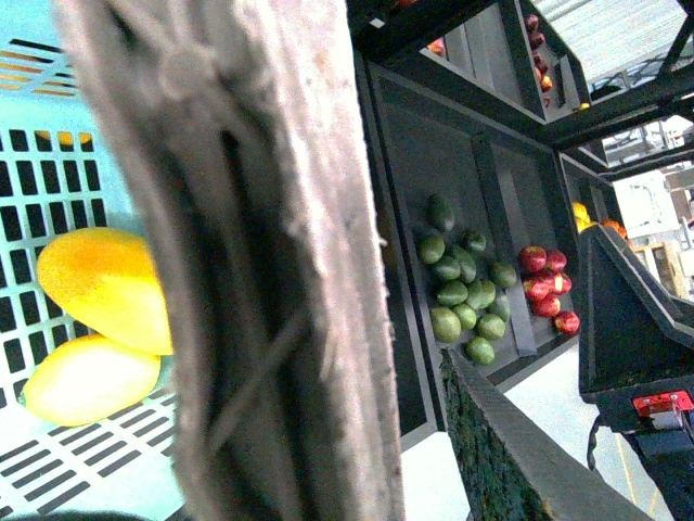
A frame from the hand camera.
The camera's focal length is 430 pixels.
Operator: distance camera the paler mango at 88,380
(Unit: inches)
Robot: 10.2 in
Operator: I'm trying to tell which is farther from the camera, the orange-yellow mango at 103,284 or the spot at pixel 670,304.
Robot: the orange-yellow mango at 103,284
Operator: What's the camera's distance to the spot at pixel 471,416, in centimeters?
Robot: 8.2 cm
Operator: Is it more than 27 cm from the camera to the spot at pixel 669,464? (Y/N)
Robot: N
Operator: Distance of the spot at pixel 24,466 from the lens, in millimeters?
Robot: 244 mm
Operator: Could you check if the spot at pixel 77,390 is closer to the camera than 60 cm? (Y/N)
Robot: Y
